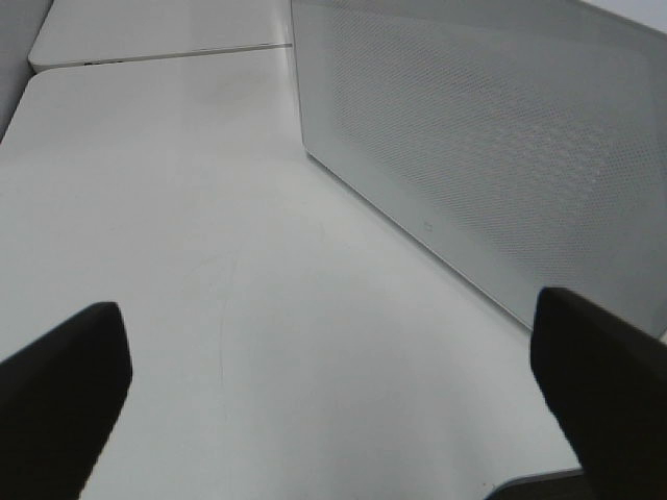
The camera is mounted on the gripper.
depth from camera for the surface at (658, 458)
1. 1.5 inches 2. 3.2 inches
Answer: 2
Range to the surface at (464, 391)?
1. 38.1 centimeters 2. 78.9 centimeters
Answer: 1
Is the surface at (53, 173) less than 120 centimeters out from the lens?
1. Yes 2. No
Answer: 1
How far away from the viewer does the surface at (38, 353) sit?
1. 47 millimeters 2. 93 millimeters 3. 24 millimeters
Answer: 2
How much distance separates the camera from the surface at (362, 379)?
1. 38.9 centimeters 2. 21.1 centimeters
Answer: 1
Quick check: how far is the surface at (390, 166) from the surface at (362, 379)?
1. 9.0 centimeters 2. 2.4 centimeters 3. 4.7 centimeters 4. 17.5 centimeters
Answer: 4
